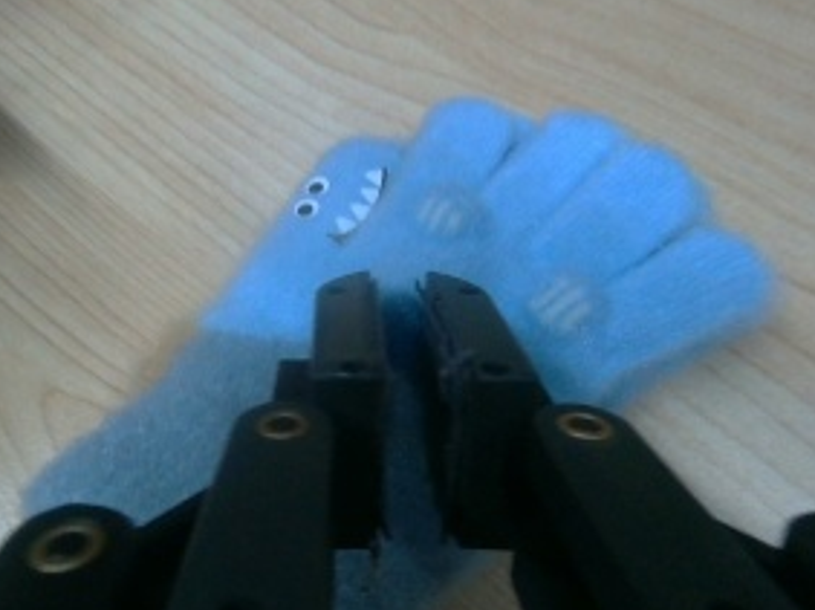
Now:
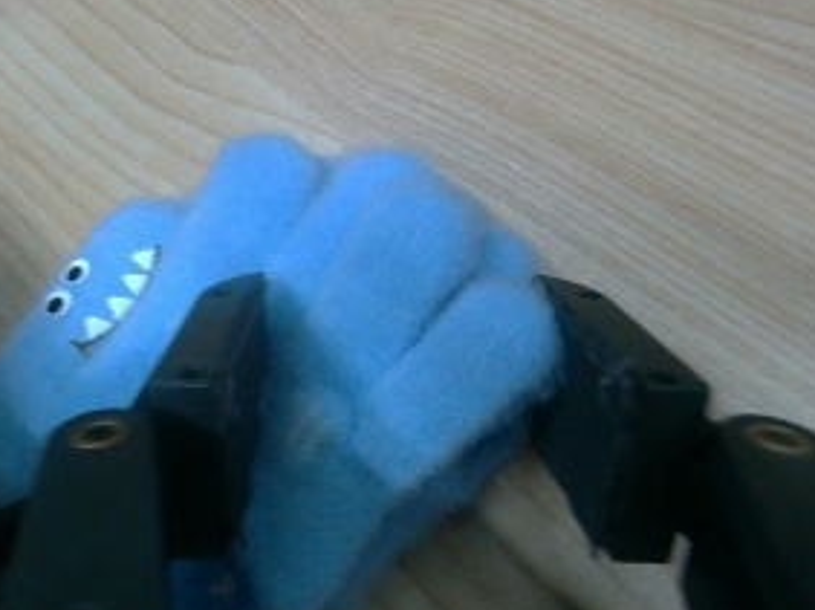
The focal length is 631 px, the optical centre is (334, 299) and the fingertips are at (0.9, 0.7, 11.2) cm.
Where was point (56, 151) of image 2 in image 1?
[243, 104]
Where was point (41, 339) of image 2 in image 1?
[300, 234]
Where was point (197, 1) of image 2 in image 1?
out of view
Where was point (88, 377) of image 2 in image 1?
[346, 260]
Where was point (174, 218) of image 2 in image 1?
[395, 151]
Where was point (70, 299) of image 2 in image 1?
[318, 205]
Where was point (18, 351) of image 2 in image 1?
[281, 243]
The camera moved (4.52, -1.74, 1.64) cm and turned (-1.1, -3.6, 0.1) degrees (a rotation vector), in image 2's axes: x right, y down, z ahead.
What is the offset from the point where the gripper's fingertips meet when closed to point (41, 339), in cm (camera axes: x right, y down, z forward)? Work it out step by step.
Same point in image 1: (300, 234)
Lens distortion: small
Corrected for the turn = (300, 234) rotated by (1.1, 3.6, -0.1) degrees = (340, 222)
Disparity in x = 340 - 41 = 299 px
Pixels from centre = 340 - 334 = 6 px
Depth = (focal length * move right - pixels from centre * move ahead) / disparity = (631 * 4.52 - 6 * 1.64) / 299 = (2852.12 - 9.84) / 299 = 2842.28 / 299 = 9.5 cm
Right of the camera = (x - centre x) * depth / focal length = (41 - 334) * 9.5 / 631 = -4.4 cm
Down from the camera = (y - centre y) * depth / focal length = (339 - 299) * 9.5 / 631 = 0.6 cm
From the fingertips = (right, down, depth) - fingertips = (-4.4, 0.6, 9.5) - (0.9, 0.7, 11.2) = (-5.3, -0.1, -1.7) cm
Is that point where the fingertips would close? no
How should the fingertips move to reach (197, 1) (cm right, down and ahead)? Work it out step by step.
Same point in image 1: out of view, so can't triangulate
Depth by eye ~ 16.3 cm
Right of the camera = (x - centre x) * depth / focal length = (197 - 334) * 16.3 / 631 = -3.5 cm
Down from the camera = (y - centre y) * depth / focal length = (1 - 299) * 16.3 / 631 = -7.7 cm
From the fingertips = (right, down, depth) - fingertips = (-3.5, -7.7, 16.3) - (0.9, 0.7, 11.2) = (-4.4, -8.4, 5.1) cm
Is that point where the fingertips would close? no
